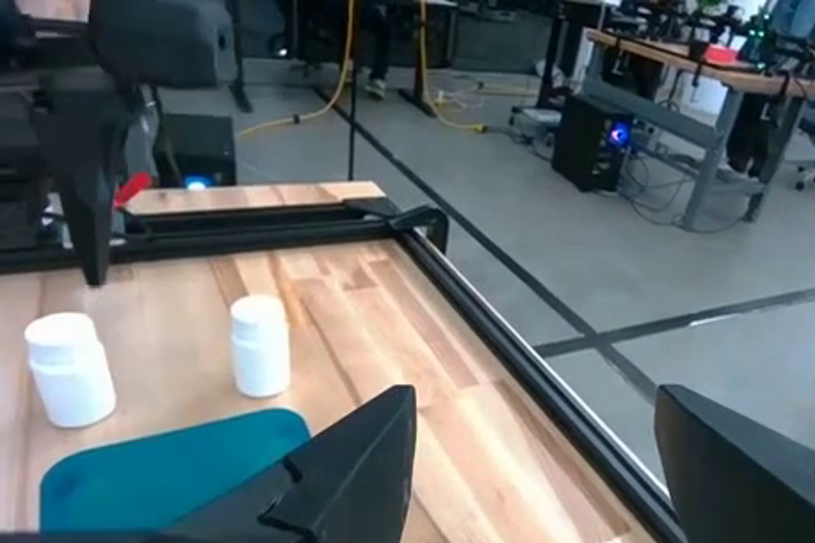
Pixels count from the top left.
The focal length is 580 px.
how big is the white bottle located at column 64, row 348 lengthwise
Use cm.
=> At full length, the white bottle located at column 64, row 348 measures close to 7.6 centimeters.
